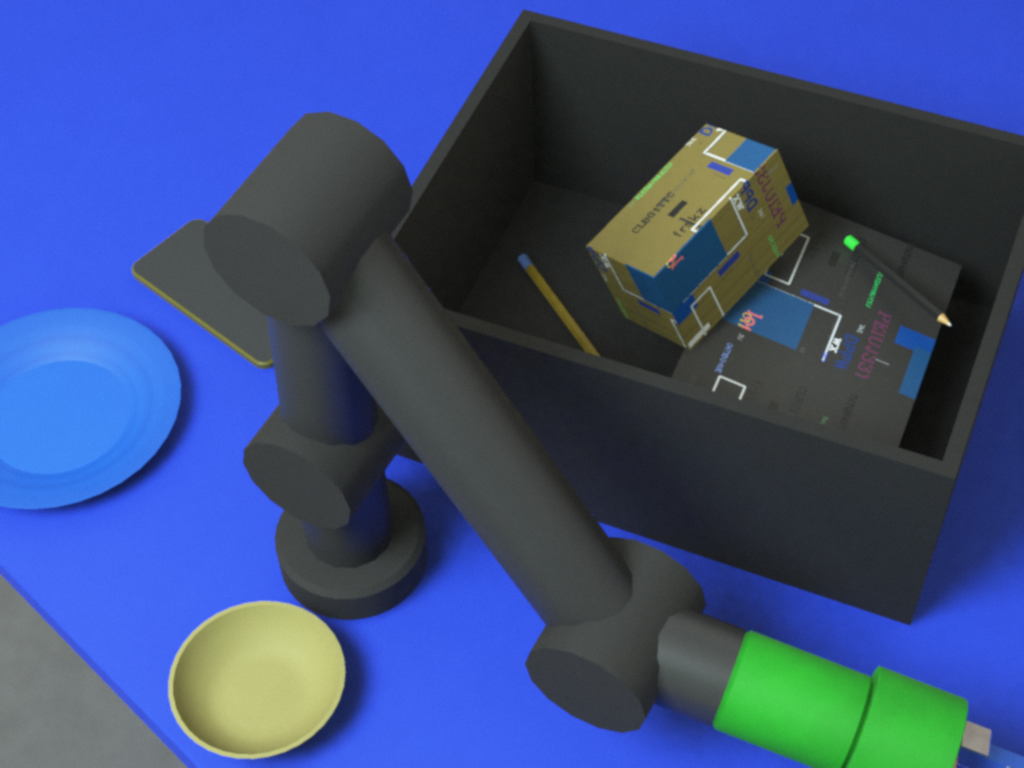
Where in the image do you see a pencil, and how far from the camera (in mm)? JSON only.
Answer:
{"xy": [896, 280], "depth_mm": 1211}

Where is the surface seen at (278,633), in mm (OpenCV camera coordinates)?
(-155, 165, 1141)

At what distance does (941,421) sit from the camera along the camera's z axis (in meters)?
1.244

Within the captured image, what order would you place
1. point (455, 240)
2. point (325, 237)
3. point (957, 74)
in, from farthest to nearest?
point (957, 74)
point (455, 240)
point (325, 237)

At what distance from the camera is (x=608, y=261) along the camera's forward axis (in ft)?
3.813

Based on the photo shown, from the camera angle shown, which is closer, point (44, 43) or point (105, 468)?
point (105, 468)

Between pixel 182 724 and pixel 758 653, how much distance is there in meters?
0.367

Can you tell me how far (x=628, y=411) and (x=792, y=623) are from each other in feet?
0.627

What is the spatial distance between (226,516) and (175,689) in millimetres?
153

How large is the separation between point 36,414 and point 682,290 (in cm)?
48.8

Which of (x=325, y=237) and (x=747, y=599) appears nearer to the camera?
(x=325, y=237)

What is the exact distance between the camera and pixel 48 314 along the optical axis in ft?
4.303

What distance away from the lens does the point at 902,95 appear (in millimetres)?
1461

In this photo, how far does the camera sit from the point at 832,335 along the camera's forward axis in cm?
119.9

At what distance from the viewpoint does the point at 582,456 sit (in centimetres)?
114.9

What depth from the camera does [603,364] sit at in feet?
3.516

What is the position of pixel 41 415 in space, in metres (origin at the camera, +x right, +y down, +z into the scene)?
(-0.347, 0.023, 1.269)

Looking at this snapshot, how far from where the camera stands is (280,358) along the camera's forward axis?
3.214 ft
